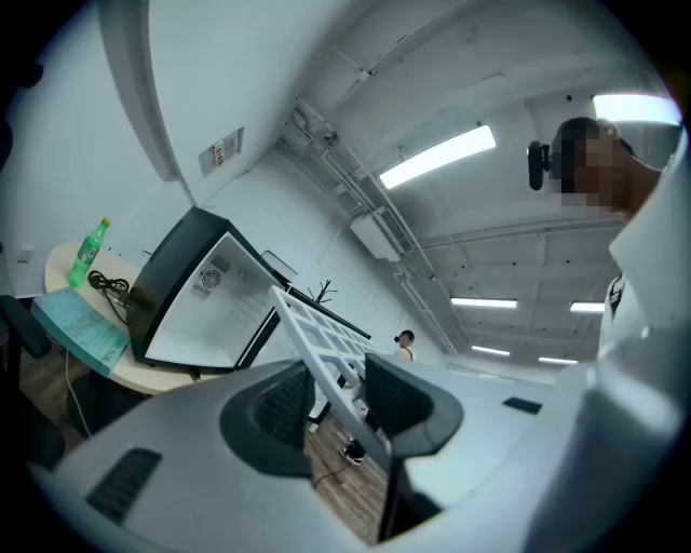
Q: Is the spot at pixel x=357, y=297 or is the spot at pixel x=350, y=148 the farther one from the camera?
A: It's the spot at pixel x=357, y=297.
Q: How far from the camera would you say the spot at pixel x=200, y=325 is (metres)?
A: About 0.56 m.
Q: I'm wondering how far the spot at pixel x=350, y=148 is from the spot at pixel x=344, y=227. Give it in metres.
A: Somewhere around 1.35 m.
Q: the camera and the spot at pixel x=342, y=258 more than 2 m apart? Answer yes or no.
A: yes
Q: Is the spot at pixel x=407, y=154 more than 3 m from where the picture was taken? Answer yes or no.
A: no
